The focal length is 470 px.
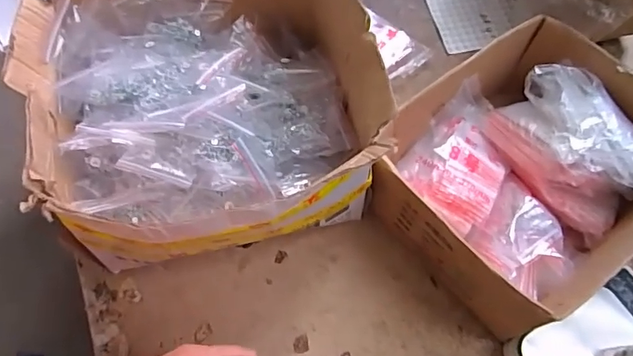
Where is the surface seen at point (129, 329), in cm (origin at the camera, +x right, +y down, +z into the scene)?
(-21.7, 17.6, 54.5)

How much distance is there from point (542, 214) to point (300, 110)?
1.021ft

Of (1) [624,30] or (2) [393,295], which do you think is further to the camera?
(1) [624,30]

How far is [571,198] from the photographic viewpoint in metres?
0.568

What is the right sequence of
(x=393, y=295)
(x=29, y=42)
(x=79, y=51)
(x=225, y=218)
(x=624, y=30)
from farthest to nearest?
(x=624, y=30) > (x=393, y=295) > (x=79, y=51) > (x=29, y=42) > (x=225, y=218)

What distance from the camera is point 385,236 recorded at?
59.0 centimetres

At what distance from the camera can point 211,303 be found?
1.860ft

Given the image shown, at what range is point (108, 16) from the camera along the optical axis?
1.715ft

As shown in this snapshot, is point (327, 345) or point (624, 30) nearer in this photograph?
point (327, 345)

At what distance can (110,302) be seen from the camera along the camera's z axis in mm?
558

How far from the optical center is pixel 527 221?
21.59 inches

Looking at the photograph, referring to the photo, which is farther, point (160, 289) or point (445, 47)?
point (445, 47)

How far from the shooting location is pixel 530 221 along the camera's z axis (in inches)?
21.58

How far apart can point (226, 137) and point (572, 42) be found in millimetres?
451

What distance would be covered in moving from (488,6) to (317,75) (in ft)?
1.317

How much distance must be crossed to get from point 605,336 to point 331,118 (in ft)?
1.333

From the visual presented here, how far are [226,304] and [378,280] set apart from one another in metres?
0.187

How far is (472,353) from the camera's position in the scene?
53.9 cm

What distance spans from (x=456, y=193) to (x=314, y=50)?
0.256 meters

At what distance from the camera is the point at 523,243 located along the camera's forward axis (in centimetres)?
54.2

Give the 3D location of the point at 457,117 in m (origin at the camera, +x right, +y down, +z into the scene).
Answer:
(0.187, -0.079, 0.619)

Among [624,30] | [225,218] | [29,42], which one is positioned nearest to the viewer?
[225,218]

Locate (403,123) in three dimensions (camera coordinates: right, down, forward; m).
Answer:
(0.112, -0.070, 0.604)
